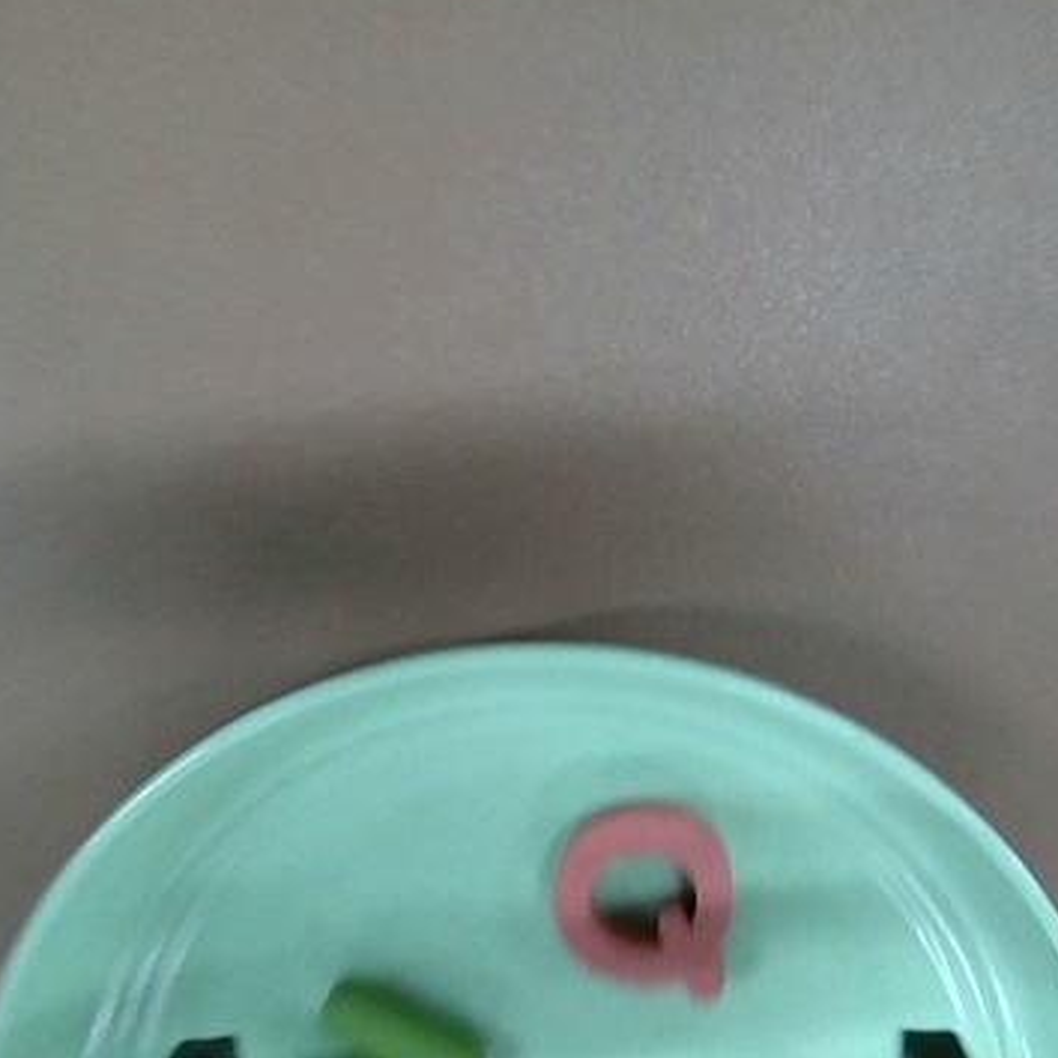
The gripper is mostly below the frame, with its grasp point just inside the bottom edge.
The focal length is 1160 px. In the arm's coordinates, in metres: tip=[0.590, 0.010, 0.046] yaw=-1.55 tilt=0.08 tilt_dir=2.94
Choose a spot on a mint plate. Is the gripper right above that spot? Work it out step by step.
Mint plate: pixel (282, 811)
Going straight down, the gripper lands at: (587, 926)
Gap right in the image ~ -0.054 m
Gap up in the image ~ 0.021 m
Image right, in the arm's axes = (cos(yaw), sin(yaw)) = (cos(-1.55), sin(-1.55)) = (0.021, -1.000)
Image up, in the arm's axes = (-sin(yaw), cos(yaw)) = (1.000, 0.021)
Move = gap right * image right + gap up * image up = -0.054 * (0.021, -1.000) + 0.021 * (1.000, 0.021) = (0.020, 0.054) m
New position = tip + move = (0.590, 0.010) + (0.020, 0.054) = (0.610, 0.064) m
Length of the move = sqrt(0.020**2 + 0.054**2) = 0.058 m
Lined up (within 0.02 m)? 0.058 >= 0.02, so no
